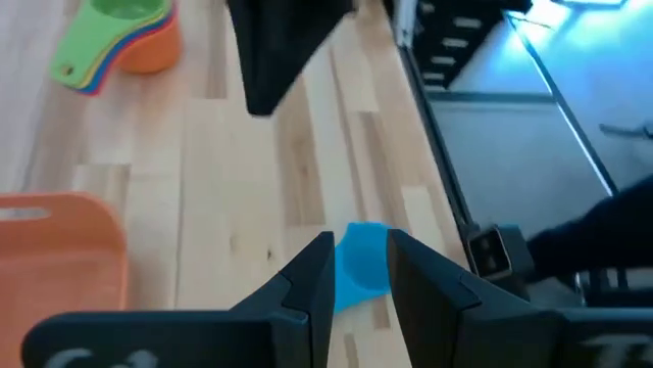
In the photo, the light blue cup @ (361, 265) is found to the right of the gripper.
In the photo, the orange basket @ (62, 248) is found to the left of the gripper.
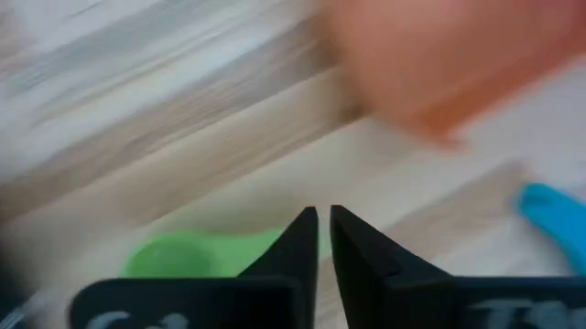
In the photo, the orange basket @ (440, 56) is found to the right of the gripper.
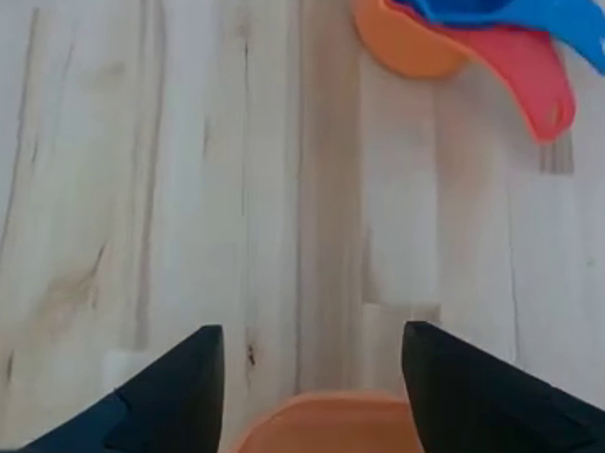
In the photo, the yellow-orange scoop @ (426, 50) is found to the right of the gripper.
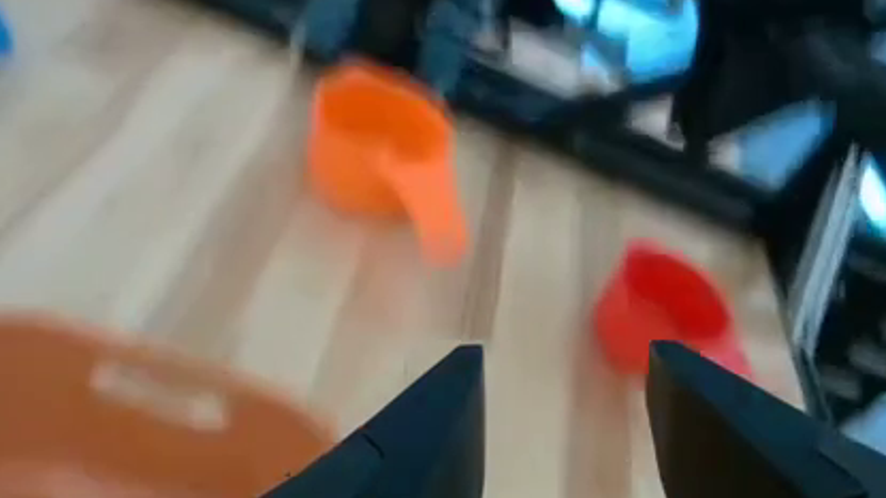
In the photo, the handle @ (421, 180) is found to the left of the gripper.
